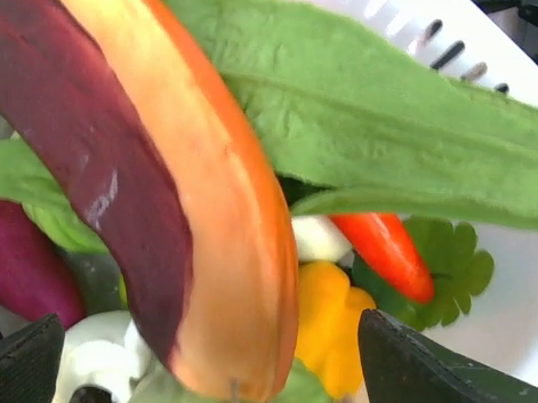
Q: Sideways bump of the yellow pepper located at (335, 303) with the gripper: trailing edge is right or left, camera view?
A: Left.
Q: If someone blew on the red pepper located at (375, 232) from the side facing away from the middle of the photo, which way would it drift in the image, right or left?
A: Left.
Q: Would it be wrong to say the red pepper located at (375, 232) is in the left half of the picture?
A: Yes.
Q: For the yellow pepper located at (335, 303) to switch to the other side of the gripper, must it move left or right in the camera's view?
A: Left.
